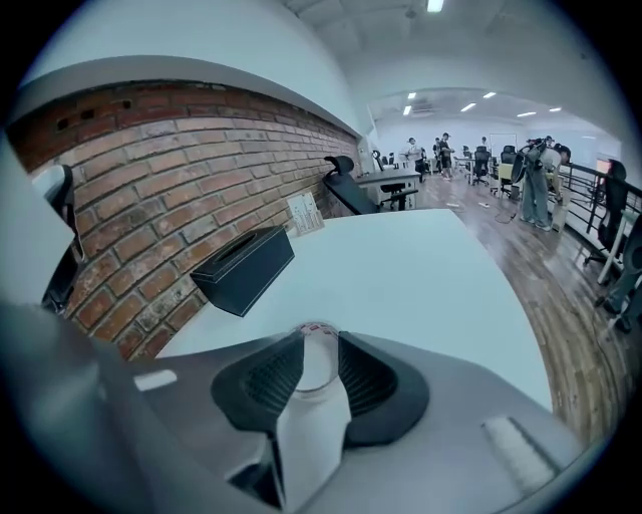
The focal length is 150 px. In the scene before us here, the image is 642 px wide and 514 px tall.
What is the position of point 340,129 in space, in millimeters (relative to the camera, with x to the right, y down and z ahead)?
(259, -1694, 1609)

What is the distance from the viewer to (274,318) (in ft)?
0.763

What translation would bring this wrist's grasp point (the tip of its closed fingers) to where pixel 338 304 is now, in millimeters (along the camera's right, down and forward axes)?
(34, 16, 118)

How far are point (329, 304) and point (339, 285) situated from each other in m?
0.044

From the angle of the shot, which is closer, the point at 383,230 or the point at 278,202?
the point at 383,230

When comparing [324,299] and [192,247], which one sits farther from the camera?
[192,247]

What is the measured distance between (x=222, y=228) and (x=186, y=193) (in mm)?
165

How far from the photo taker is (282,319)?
227 millimetres

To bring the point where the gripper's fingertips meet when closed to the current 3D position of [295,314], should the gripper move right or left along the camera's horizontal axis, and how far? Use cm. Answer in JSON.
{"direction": "left", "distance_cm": 3.3}

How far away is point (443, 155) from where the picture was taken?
139.40 inches

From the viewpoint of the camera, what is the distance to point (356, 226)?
1.521 ft

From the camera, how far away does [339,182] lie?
1089 mm

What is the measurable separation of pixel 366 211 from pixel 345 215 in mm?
556

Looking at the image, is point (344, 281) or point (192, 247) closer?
point (344, 281)

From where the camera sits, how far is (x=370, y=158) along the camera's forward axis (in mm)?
2469

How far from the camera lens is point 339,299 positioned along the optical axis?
23.3cm

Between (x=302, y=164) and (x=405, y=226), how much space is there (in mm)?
822

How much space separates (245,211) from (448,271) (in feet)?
2.136

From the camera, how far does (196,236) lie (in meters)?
0.390

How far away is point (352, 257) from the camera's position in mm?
322

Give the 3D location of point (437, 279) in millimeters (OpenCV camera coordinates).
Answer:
(184, 32, 203)

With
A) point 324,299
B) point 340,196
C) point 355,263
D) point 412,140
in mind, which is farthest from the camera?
point 412,140

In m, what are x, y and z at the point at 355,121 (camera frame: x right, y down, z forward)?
(0.544, -2.141, 1.859)

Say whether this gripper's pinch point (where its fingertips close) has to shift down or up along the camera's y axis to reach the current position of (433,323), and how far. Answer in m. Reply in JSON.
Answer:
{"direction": "down", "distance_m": 0.025}

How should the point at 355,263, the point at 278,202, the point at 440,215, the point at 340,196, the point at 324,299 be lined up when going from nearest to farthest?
the point at 324,299 → the point at 355,263 → the point at 440,215 → the point at 278,202 → the point at 340,196

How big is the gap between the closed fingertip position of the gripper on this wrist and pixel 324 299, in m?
0.136

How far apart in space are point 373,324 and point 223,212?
0.561 meters
